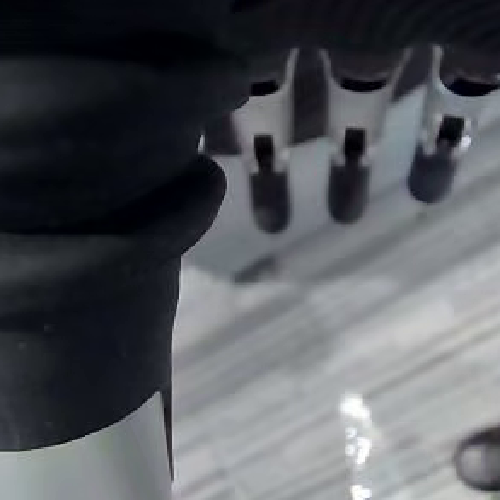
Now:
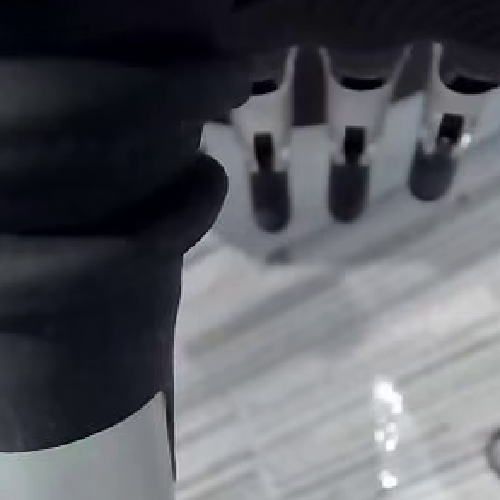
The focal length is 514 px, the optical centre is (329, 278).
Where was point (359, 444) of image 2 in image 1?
[330, 459]
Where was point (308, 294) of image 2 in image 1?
[276, 312]
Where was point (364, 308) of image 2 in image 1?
[330, 324]
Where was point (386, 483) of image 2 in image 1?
[357, 497]
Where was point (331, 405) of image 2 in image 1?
[302, 421]
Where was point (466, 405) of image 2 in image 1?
[432, 416]
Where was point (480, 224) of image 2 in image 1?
[438, 239]
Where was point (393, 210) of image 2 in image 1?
[356, 228]
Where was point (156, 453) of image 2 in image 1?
on the gripper
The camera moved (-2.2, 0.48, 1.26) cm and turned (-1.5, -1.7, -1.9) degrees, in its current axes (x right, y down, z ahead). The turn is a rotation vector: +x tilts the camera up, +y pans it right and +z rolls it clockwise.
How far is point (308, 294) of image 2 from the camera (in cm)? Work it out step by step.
Same point in image 1: (276, 312)
Lens distortion: small
Corrected for the turn = (276, 312) rotated by (1.5, 1.7, 1.9) degrees = (291, 297)
Shift in x = 291 − 308 = -17 px
Pixels from centre = 291 − 329 = -38 px
Depth = (focal length × move right − pixels from centre × move ahead) ÷ shift = (514 × (-2.2) − (-38) × 1.26) ÷ (-17) = (-1130.8 − (-47.88)) ÷ (-17) = -1082.92 ÷ (-17) = 63.7 cm
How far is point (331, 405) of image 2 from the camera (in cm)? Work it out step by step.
Same point in image 1: (302, 421)
Lens distortion: small
Corrected for the turn = (302, 421) rotated by (1.5, 1.7, 1.9) degrees = (313, 406)
Shift in x = 313 − 331 = -18 px
Pixels from centre = 313 − 329 = -16 px
Depth = (focal length × move right − pixels from centre × move ahead) ÷ shift = (514 × (-2.2) − (-16) × 1.26) ÷ (-18) = (-1130.8 − (-20.16)) ÷ (-18) = -1110.64 ÷ (-18) = 61.7 cm
